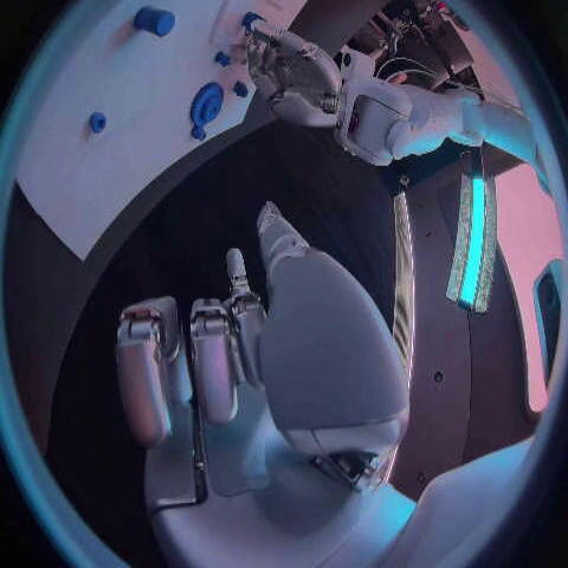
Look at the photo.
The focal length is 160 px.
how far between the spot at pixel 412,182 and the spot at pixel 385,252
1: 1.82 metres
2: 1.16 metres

1

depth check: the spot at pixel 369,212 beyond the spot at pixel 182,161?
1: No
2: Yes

2

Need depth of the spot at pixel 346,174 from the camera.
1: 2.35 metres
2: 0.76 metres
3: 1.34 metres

3

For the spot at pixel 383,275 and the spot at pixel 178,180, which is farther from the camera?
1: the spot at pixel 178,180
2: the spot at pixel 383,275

2

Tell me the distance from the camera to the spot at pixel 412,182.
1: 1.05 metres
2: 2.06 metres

2

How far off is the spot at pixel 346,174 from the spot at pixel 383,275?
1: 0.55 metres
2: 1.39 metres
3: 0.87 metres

3

